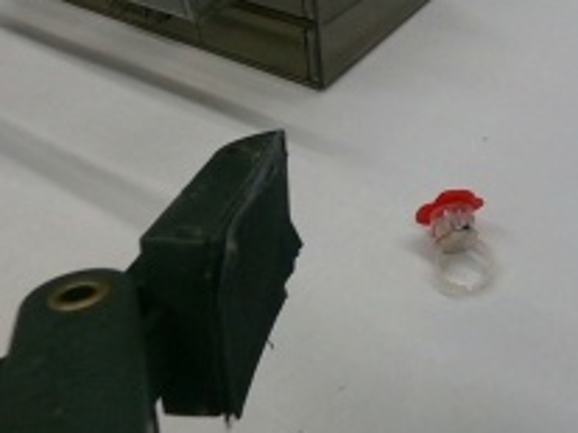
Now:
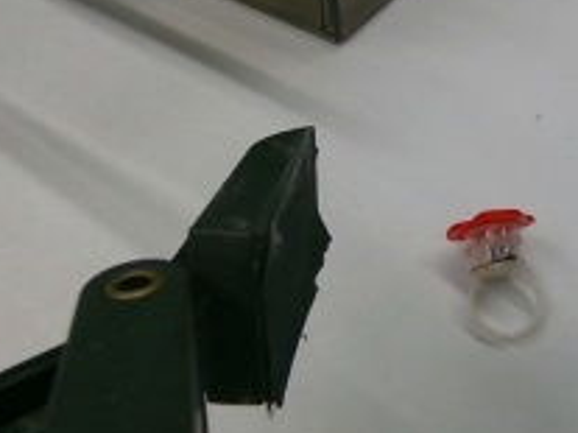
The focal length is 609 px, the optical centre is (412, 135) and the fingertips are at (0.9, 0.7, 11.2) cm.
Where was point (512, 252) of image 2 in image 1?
[467, 224]
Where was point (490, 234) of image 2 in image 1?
[448, 213]
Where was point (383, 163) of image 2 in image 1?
[362, 175]
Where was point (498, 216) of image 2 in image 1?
[454, 196]
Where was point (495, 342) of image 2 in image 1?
[456, 295]
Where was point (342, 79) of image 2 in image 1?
[325, 117]
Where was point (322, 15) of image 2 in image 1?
[308, 66]
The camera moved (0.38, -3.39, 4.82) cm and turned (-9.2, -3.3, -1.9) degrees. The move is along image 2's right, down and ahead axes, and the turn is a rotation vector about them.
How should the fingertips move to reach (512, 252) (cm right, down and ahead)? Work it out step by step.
Same point in image 1: (467, 224)
Lens distortion: small
Without the rotation = (467, 224) rotated by (9.2, 3.3, 1.9) degrees = (501, 128)
Disparity in y = 128 − 252 = -124 px
Pixels from centre = 128 − 135 = -7 px
Depth = (focal length × move down − pixels from centre × move ahead) / disparity = (609 × (-3.39) − (-7) × 4.82) / (-124) = (-2064.51 − (-33.74)) / (-124) = -2030.77 / (-124) = 16.4 cm
Right of the camera = (x − centre x) × depth / focal length = (512 − 412) × 16.4 / 609 = 2.7 cm
Down from the camera = (y − centre y) × depth / focal length = (252 − 135) × 16.4 / 609 = 3.2 cm
Offset = (right, down, depth) − fingertips = (2.7, 3.2, 16.4) − (0.9, 0.7, 11.2) = (1.8, 2.5, 5.2) cm
Would the fingertips close on that exact spot? no
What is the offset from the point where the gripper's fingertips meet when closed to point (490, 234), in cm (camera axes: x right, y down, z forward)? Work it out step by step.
Same point in image 1: (448, 213)
Lens distortion: small
Without the rotation = (448, 213) rotated by (9.2, 3.3, 1.9) degrees = (482, 117)
Disparity in y = 117 − 234 = -117 px
Pixels from centre = 117 − 135 = -18 px
Depth = (focal length × move down − pixels from centre × move ahead) / disparity = (609 × (-3.39) − (-18) × 4.82) / (-117) = (-2064.51 − (-86.76)) / (-117) = -1977.75 / (-117) = 16.9 cm
Right of the camera = (x − centre x) × depth / focal length = (490 − 412) × 16.9 / 609 = 2.2 cm
Down from the camera = (y − centre y) × depth / focal length = (234 − 135) × 16.9 / 609 = 2.7 cm
Offset = (right, down, depth) − fingertips = (2.2, 2.7, 16.9) − (0.9, 0.7, 11.2) = (1.3, 2.0, 5.7) cm
Would the fingertips close on that exact spot? no
